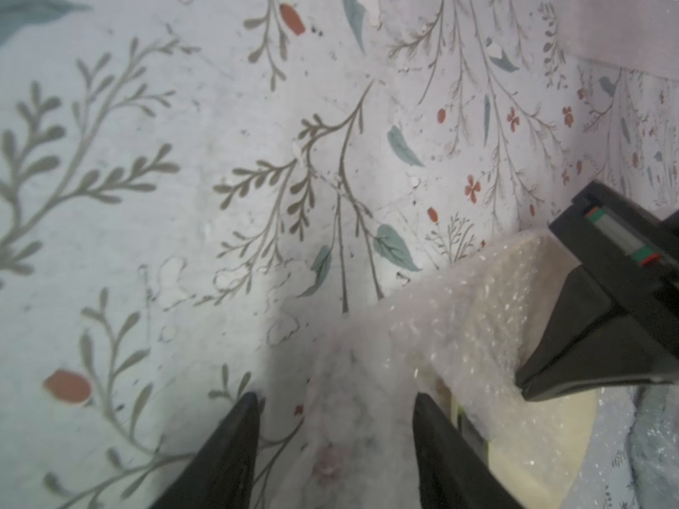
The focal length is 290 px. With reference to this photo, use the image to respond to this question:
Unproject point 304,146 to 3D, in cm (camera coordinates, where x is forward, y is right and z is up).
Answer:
(11.1, -1.4, 4.0)

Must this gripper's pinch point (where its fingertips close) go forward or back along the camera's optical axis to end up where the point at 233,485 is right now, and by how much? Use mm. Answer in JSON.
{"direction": "back", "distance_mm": 19}

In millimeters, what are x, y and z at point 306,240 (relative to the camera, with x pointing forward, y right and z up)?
(112, -13, 5)

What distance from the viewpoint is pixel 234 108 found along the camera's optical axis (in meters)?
0.098

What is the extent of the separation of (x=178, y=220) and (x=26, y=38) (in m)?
0.055

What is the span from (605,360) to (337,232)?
0.131 metres

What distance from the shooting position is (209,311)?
3.71 inches

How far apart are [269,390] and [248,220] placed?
2.28 inches

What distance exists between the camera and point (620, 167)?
27.9 centimetres

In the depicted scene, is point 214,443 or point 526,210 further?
point 526,210

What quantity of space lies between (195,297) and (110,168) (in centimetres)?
4.2

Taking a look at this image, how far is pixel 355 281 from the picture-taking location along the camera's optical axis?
123 mm

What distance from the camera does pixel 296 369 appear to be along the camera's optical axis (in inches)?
4.32

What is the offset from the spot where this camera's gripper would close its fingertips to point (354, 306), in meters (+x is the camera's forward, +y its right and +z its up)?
(0.027, 0.007, 0.028)

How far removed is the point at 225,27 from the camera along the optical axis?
9.6 centimetres

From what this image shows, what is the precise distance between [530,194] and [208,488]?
0.227 meters

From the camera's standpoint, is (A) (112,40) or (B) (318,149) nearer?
(A) (112,40)

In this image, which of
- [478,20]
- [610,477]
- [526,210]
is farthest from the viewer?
[610,477]

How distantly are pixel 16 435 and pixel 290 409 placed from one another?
2.92 inches

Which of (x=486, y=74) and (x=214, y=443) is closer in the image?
(x=214, y=443)

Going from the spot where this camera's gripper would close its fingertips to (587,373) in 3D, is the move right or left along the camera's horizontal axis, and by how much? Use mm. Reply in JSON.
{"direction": "right", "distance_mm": 117}

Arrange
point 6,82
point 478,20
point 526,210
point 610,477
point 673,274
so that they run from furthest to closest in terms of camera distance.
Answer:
point 610,477 → point 526,210 → point 478,20 → point 673,274 → point 6,82

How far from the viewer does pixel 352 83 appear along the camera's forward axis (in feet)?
0.402

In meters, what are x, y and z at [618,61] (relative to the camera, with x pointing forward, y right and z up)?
(0.275, 0.270, 0.174)

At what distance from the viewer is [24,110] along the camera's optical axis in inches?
2.81

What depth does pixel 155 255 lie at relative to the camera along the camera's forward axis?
86 mm

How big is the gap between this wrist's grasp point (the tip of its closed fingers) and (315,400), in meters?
0.020
